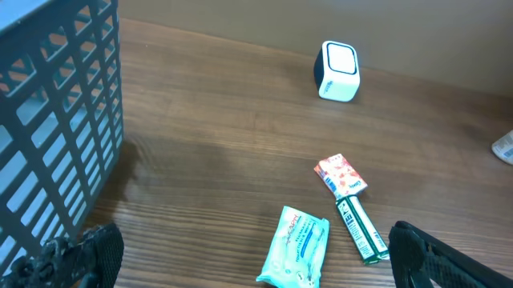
Current distance from fingertips to the green packet @ 371,246? In inches, please. Tell me briefly.
Estimated at 12.7 inches.
